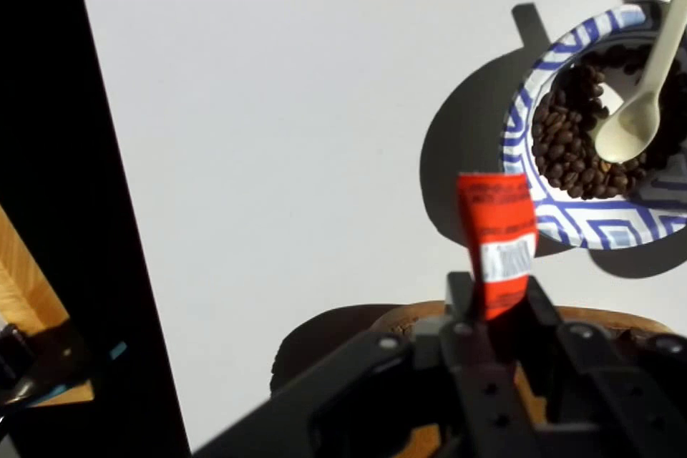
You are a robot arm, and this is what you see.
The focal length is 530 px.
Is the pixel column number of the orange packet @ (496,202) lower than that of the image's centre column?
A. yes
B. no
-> B. no
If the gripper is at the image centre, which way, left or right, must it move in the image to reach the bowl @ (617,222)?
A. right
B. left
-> A. right
